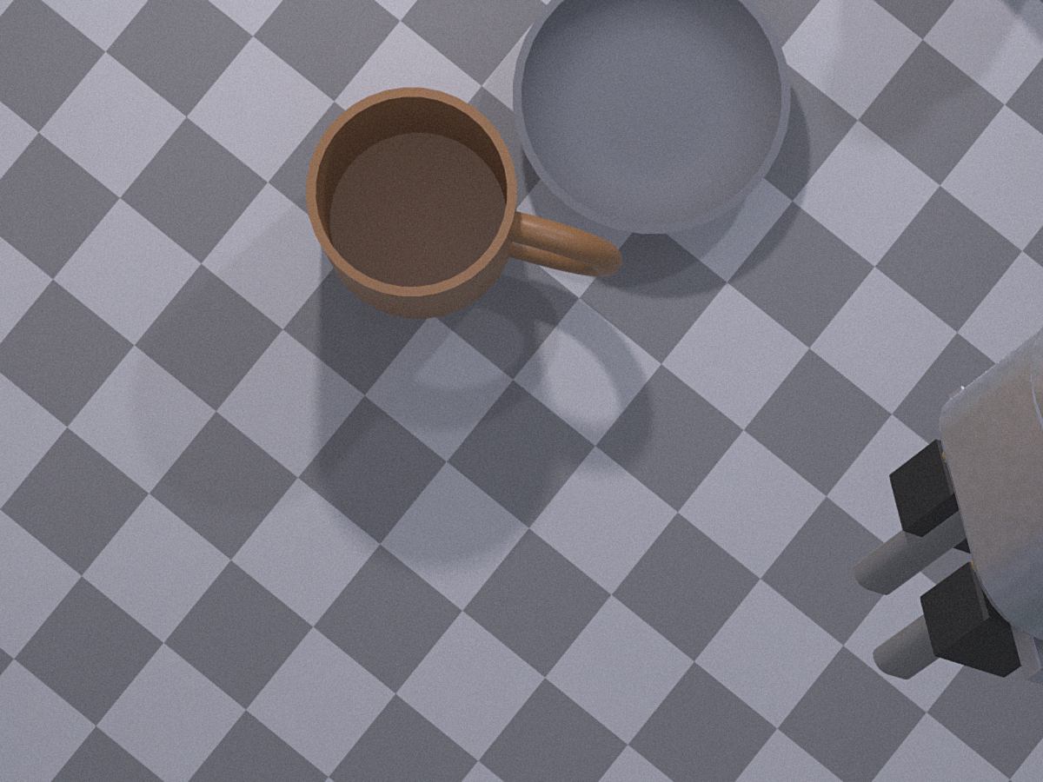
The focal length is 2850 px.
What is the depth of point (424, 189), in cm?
96.2
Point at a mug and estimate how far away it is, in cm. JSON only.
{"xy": [429, 207], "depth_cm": 96.2}
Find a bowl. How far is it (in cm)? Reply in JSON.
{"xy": [651, 108], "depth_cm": 96.5}
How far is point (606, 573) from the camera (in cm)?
95.8
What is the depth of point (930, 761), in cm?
95.4
